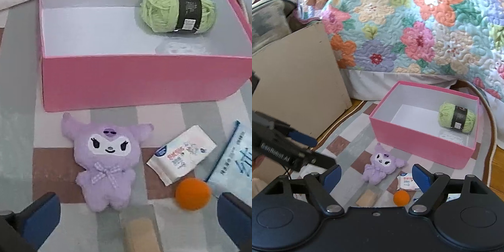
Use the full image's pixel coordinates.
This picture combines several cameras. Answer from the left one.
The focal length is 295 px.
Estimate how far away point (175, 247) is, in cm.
31.9
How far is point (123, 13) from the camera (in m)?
0.469
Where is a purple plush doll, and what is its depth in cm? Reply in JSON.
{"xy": [107, 163], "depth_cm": 31.1}
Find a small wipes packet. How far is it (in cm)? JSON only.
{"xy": [182, 154], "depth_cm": 35.6}
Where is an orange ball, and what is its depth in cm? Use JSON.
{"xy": [192, 194], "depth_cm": 32.0}
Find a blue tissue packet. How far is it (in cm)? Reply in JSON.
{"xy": [245, 164], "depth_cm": 37.9}
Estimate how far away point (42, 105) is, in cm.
36.0
